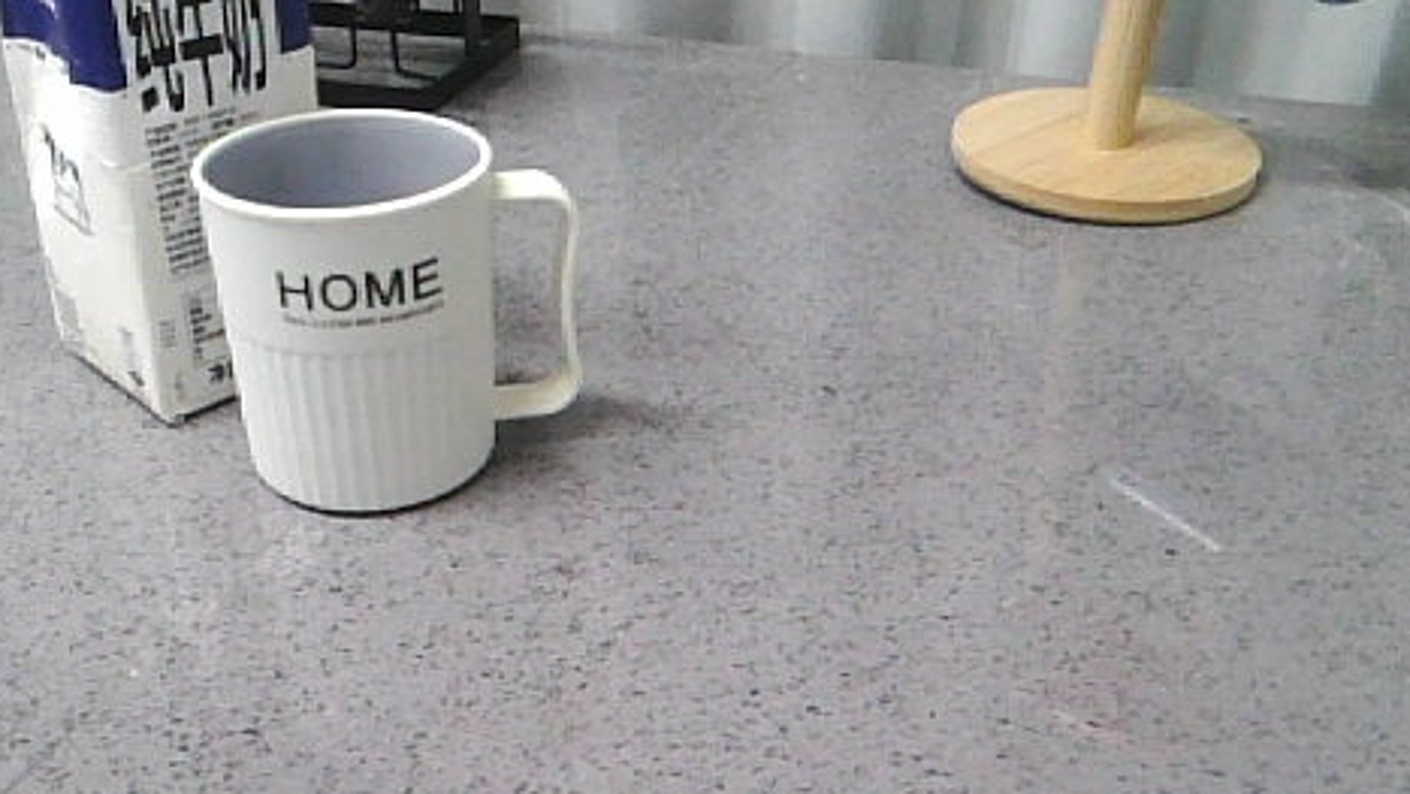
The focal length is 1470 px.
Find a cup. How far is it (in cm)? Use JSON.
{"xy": [351, 218], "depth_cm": 35.3}
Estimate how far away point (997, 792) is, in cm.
31.9
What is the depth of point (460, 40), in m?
0.80
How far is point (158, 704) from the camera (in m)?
0.35
